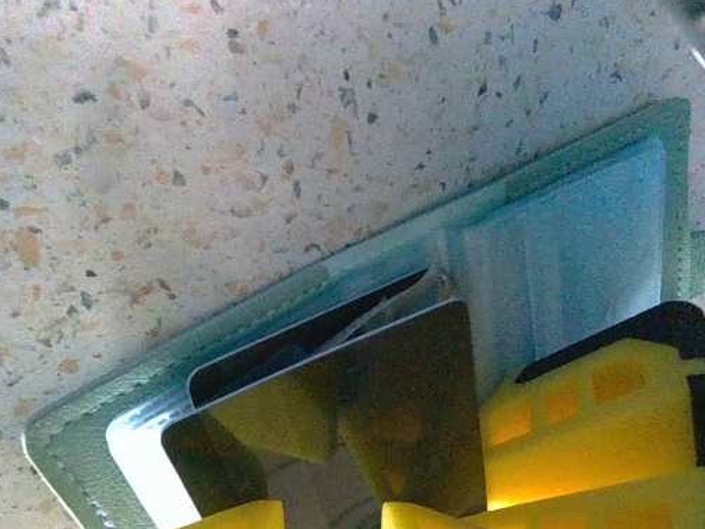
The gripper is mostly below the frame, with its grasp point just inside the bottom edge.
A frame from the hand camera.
Determine whether the gripper is lined up with the black card at (367, 399) to a tolerance of 1 centimeter. Reply YES or NO.

NO

tcp to the black card at (367, 399) along the approach axis, how far
Round it.

1 centimeter

